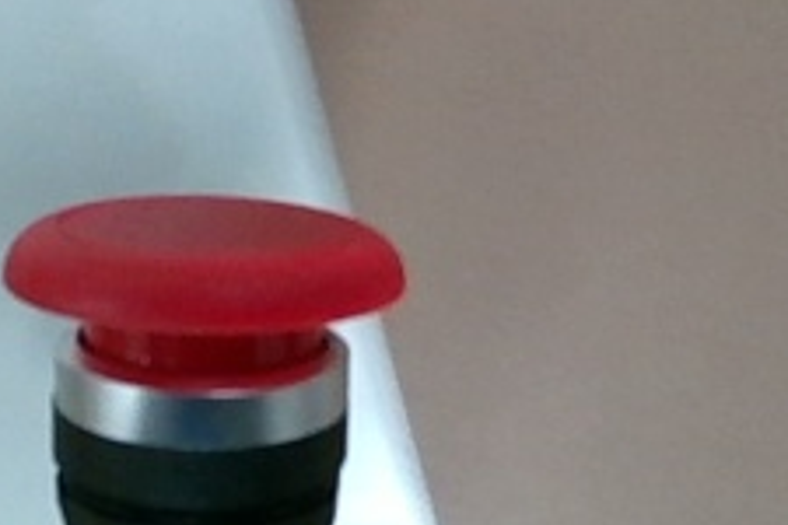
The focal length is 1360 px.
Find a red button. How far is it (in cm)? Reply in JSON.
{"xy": [197, 292], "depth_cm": 12.6}
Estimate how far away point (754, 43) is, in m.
0.397
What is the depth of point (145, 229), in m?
0.140
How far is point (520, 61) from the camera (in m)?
0.397
